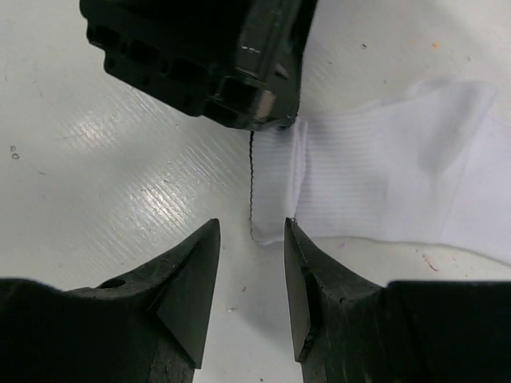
Operator: How far across, left or right, is the white sock near (383,179) from the jaws? Tell me briefly.
Robot: That's 7.9 cm right.
Operator: After going 3.2 cm forward, am I still short of the white sock near (383,179)?
Robot: yes
